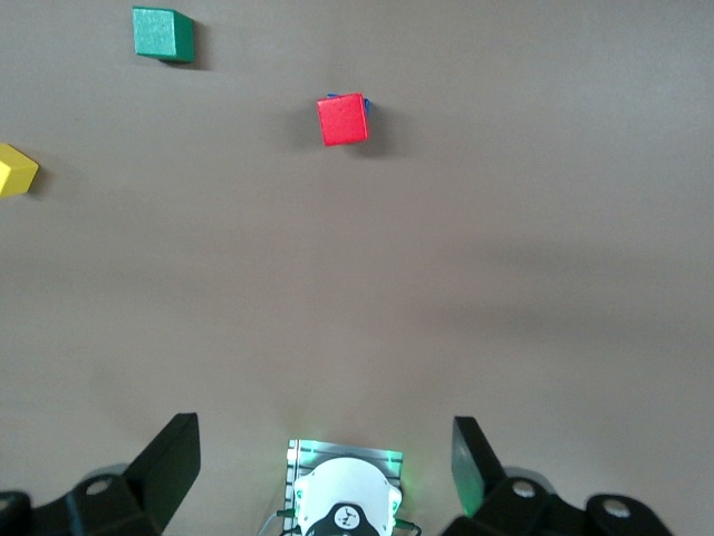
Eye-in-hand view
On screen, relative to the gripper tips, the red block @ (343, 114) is higher.
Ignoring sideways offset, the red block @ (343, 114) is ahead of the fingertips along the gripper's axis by 333 millimeters.
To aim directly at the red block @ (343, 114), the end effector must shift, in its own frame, up.
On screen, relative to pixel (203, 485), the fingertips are higher.
